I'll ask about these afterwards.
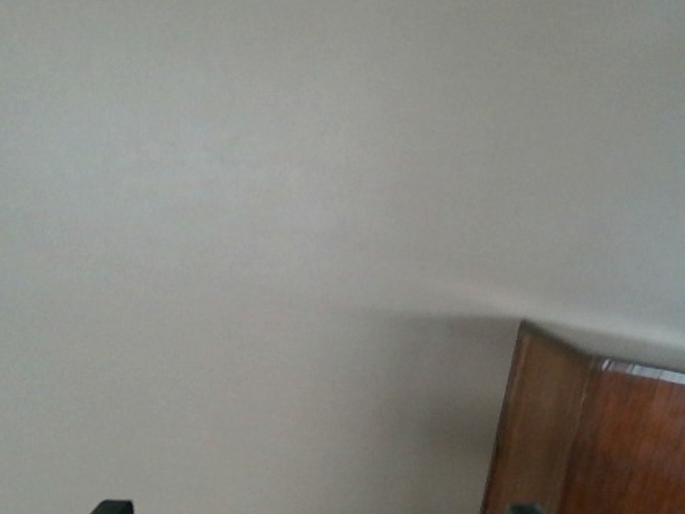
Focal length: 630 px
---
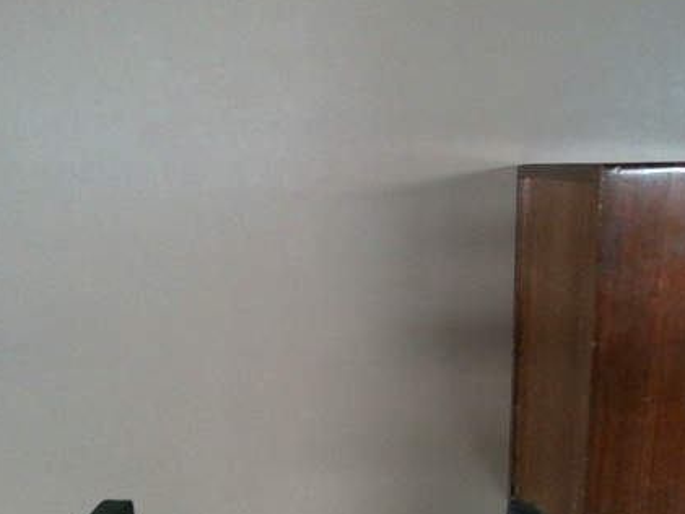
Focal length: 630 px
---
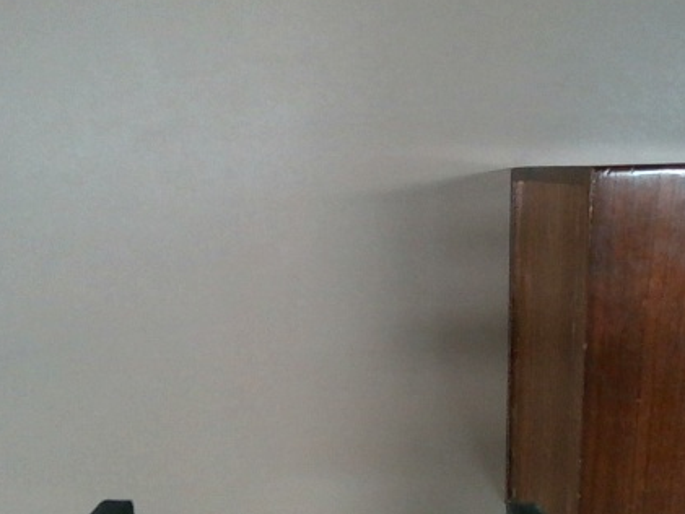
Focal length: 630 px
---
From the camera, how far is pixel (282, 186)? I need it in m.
Approximately 0.603 metres.
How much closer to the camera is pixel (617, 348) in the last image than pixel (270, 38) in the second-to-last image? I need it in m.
0.189 metres.
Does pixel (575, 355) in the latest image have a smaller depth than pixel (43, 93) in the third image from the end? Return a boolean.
True
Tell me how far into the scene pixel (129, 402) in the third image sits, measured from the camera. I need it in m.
Approximately 0.636 metres.
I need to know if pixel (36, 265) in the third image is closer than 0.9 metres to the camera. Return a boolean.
True
